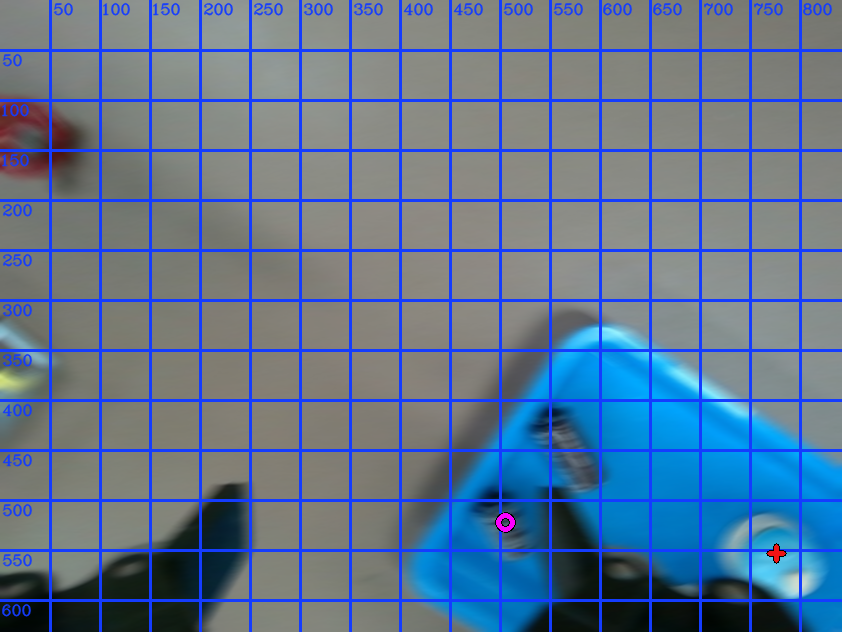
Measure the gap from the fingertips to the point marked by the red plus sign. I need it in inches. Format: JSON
{"value_in": 14.9}

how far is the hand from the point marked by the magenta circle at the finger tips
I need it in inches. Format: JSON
{"value_in": 9.9}

